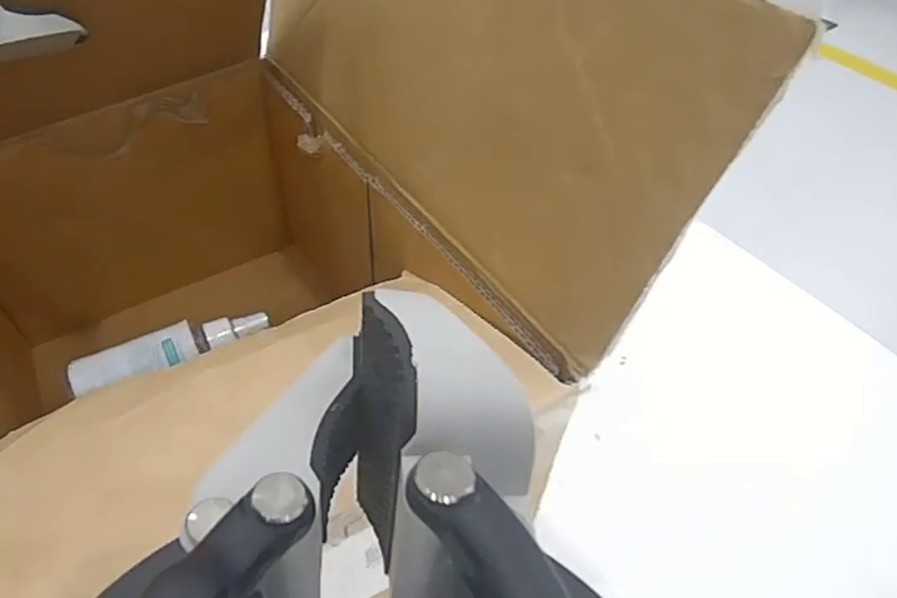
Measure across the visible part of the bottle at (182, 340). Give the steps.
True size ≈ 12.9 cm
Opposite edges: (70, 382), (261, 312)
Size in pixels = √((261 − 70)² + (382 − 312)²) = 203 px
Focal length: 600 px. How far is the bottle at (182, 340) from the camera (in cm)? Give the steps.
Depth = focal length × true size ÷ size in pixels = 600 × 12.9 ÷ 203 = 38.1 cm
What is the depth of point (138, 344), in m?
0.394
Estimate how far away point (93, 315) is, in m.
0.448
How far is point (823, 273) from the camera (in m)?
1.197
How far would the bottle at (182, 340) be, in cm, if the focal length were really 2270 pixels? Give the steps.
Depth = focal length × true size ÷ size in pixels = 2270 × 12.9 ÷ 203 = 144.3 cm
